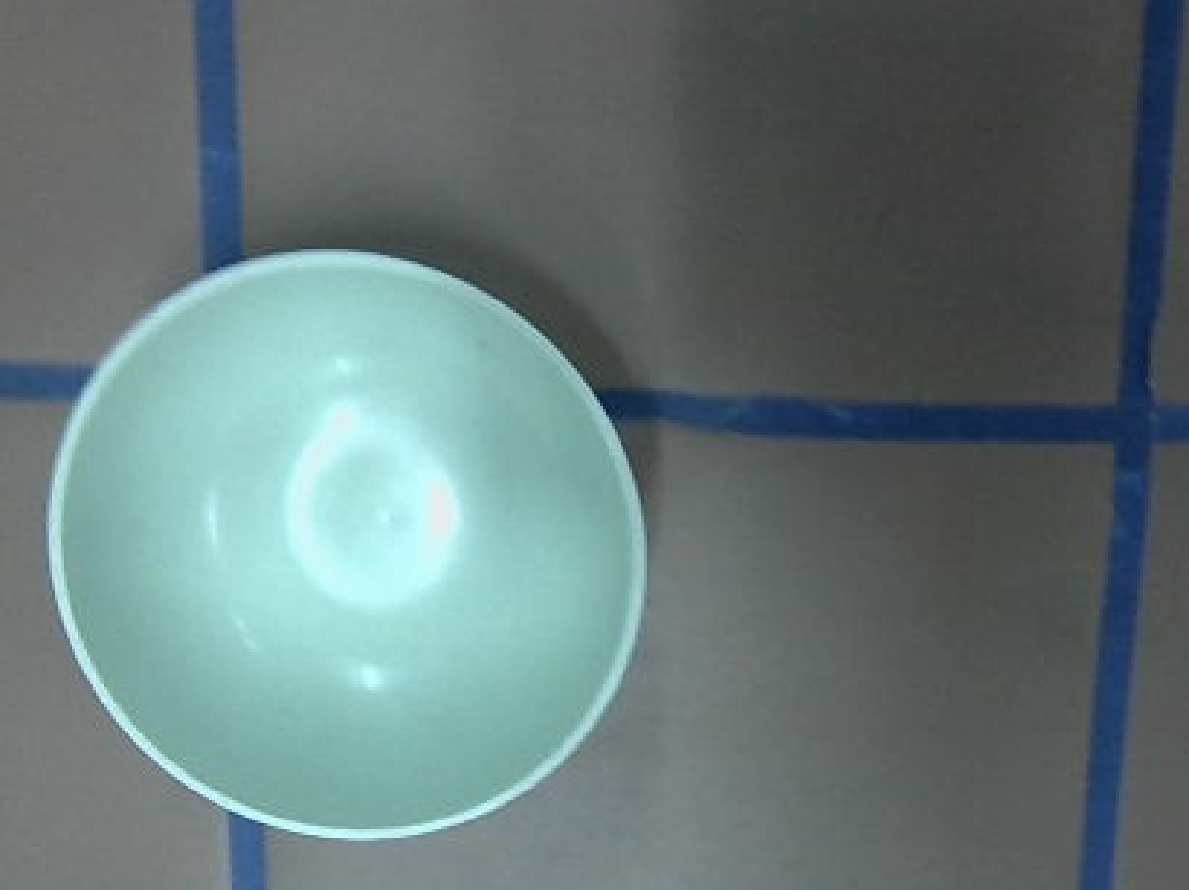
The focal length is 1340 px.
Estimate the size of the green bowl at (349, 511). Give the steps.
Real span ≈ 13.2 cm
Opposite edges: (50, 545), (642, 545)
Span in pixels = 642 - 50 = 592 px
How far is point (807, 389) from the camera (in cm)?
35.7
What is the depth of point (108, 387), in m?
0.295
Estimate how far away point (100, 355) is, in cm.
35.0
